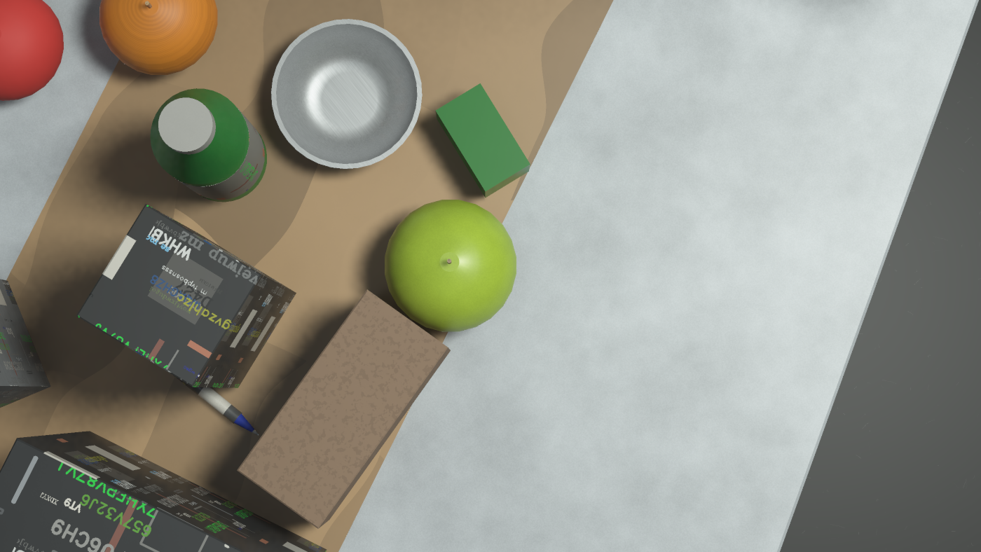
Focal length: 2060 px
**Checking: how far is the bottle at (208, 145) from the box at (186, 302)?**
0.3 ft

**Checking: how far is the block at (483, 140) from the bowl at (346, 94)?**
0.3 ft

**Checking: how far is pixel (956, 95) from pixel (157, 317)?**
3.8 ft

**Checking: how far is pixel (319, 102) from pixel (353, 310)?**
0.5 ft

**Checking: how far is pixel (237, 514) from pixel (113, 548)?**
0.5 ft

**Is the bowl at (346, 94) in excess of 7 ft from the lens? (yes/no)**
no

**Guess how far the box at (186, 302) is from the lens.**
3.6 ft

